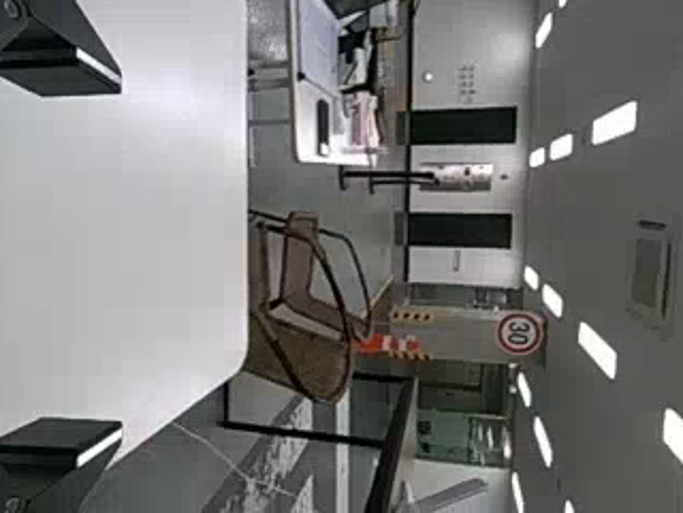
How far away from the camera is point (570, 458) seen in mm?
5818

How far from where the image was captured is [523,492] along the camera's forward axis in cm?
834.8

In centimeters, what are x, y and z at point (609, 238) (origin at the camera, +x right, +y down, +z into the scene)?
(275.5, -18.6, 473.8)

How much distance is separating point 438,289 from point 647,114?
21.313 feet

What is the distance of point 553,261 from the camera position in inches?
281.19

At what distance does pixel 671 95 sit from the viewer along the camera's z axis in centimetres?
354.5

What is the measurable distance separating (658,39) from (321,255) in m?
3.86

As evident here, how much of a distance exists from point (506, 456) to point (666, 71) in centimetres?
797.9

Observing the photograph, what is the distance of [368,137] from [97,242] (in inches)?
62.39

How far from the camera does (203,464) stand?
86.74 inches

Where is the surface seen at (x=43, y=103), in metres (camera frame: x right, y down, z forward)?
(-0.207, -0.106, 0.319)

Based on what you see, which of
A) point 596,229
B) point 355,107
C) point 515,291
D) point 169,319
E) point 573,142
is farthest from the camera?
point 515,291

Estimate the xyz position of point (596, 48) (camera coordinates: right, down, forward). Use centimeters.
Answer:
(300.4, -245.4, 540.1)

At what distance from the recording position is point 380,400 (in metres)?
7.91

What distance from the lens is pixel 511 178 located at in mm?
9624

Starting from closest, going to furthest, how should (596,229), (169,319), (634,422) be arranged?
(169,319), (634,422), (596,229)

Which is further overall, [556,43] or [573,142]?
[556,43]

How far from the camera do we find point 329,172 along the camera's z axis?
4442mm

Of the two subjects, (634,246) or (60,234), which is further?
(634,246)

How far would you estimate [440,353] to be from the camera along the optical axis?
808.7 centimetres

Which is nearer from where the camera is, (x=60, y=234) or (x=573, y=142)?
(x=60, y=234)

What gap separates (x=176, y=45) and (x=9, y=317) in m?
0.31

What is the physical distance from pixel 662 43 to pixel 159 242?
462.7 centimetres
